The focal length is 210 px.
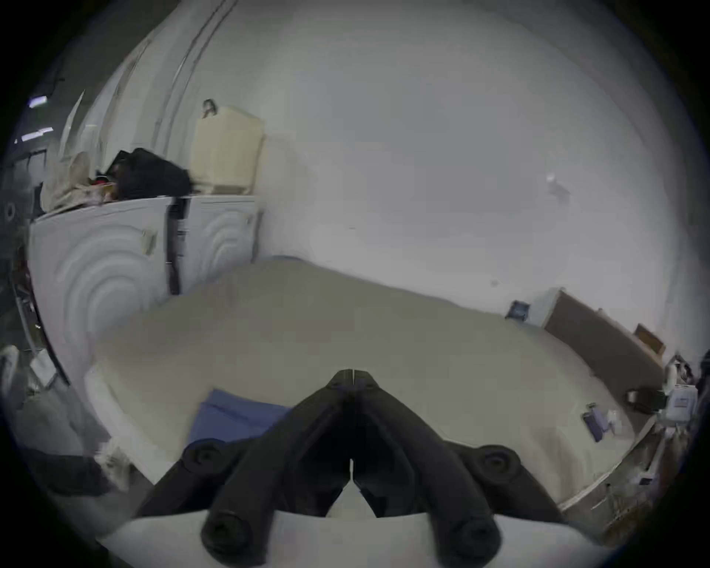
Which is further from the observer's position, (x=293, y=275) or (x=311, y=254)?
(x=311, y=254)

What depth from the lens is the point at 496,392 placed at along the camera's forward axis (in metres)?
0.51

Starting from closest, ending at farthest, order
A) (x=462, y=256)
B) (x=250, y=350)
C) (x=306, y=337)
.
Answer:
1. (x=250, y=350)
2. (x=306, y=337)
3. (x=462, y=256)

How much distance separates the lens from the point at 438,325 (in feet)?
2.97

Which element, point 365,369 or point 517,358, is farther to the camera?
point 517,358

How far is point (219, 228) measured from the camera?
0.86 m

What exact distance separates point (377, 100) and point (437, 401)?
1.51m

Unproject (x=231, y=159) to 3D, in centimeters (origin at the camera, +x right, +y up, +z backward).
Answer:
(-69.1, 69.9, -90.0)

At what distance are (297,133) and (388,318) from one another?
1.24 metres

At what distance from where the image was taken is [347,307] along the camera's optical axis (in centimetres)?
90.0

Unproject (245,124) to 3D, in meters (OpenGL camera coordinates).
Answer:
(-0.628, 0.920, -0.861)

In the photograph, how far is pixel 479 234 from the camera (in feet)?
3.65

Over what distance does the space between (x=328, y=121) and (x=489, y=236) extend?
1224 millimetres

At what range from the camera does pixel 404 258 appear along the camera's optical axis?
1.23 m

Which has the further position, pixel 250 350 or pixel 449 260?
pixel 449 260

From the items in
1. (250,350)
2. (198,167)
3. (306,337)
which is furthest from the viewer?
(198,167)

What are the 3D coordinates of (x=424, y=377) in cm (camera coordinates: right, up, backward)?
(20.1, -26.7, -55.1)

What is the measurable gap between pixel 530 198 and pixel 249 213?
176.0cm

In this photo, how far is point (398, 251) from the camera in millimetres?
1222

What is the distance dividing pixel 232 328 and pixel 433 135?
1.38 metres

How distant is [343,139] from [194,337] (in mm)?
1244

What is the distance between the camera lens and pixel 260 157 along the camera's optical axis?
116.6 cm

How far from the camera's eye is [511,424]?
0.38 metres
